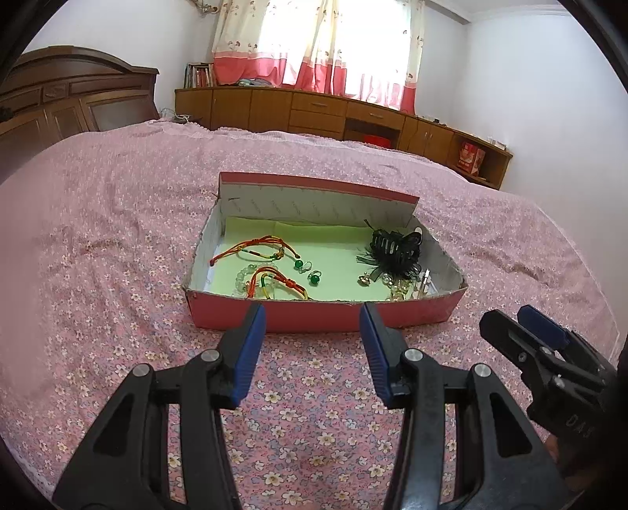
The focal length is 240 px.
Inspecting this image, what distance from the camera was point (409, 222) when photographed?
0.336 meters

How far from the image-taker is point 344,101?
1.896 meters

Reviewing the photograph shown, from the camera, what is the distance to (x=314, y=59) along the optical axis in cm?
183.9

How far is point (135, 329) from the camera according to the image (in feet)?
0.545

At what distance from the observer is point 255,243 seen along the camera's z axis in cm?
29.7

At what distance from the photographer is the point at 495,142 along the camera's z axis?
153.0 cm

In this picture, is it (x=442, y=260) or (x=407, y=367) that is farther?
(x=442, y=260)

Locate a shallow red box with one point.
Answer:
(326, 314)

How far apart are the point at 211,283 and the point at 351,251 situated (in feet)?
0.591

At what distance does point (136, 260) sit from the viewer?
22.9 cm

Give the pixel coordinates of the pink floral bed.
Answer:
[98,243]

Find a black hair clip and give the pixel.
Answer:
(397, 251)

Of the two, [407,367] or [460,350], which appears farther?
[460,350]

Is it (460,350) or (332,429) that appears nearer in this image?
(332,429)

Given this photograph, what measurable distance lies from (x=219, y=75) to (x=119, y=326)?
247.8cm

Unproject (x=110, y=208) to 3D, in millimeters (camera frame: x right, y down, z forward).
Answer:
(-353, -75, 315)

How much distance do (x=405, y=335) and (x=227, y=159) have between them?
19.79 inches

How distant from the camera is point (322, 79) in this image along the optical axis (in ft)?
6.460

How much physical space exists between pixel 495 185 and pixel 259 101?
2.264 m

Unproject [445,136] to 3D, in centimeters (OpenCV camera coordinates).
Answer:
(128.9, -108.3, 184.2)
